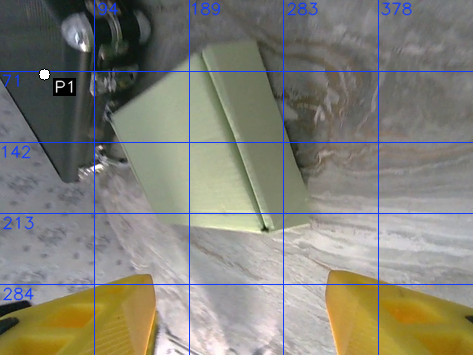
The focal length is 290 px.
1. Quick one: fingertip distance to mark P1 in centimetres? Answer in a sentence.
I'd put it at 27.4 centimetres.
